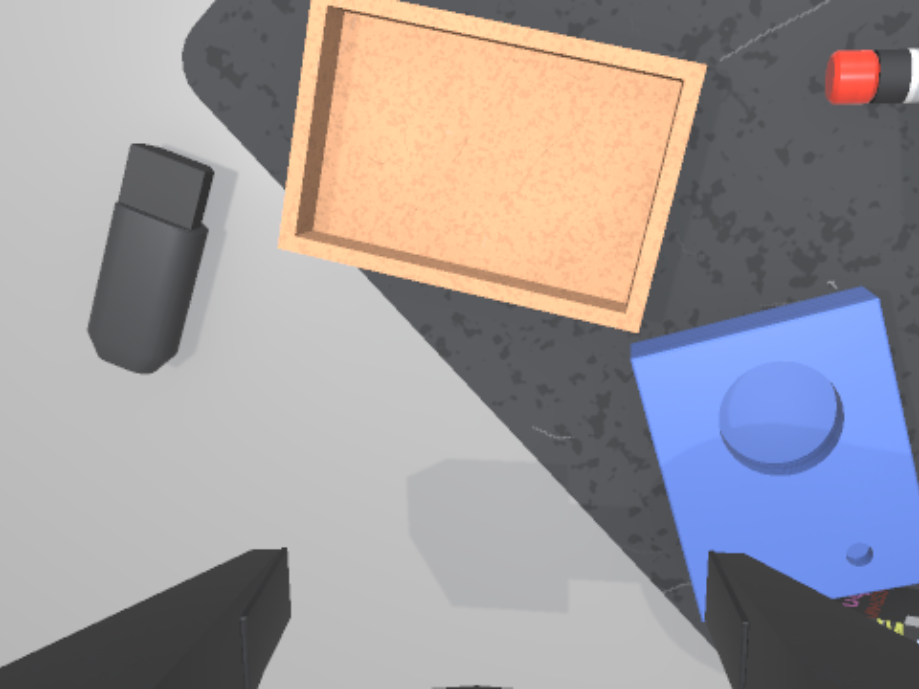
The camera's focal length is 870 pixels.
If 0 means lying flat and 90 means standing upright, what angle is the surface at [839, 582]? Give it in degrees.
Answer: 0
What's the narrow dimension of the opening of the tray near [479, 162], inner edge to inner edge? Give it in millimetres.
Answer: 51
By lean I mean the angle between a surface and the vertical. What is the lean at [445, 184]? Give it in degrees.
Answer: 90
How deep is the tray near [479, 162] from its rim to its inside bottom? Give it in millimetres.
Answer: 12
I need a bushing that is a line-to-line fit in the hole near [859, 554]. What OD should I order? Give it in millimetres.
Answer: 6
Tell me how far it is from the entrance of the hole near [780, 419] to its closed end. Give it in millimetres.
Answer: 8
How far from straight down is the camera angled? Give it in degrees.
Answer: 18
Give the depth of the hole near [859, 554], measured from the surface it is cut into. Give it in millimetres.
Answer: 4
